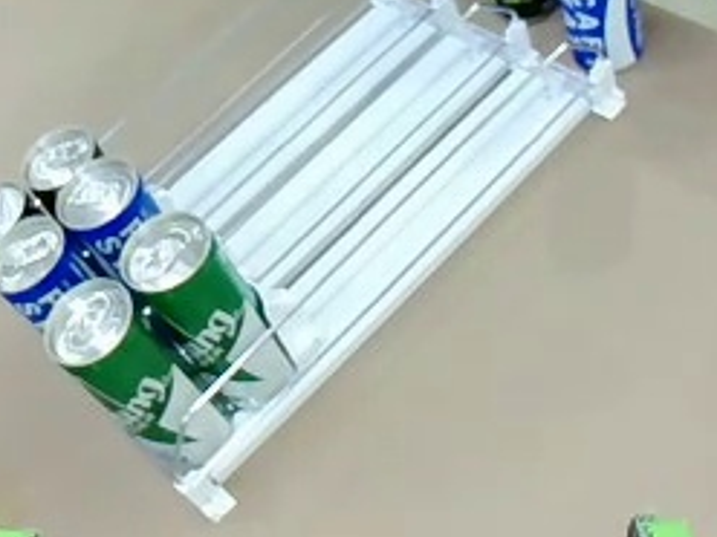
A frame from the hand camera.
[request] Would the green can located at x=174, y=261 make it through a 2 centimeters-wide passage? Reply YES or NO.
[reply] NO
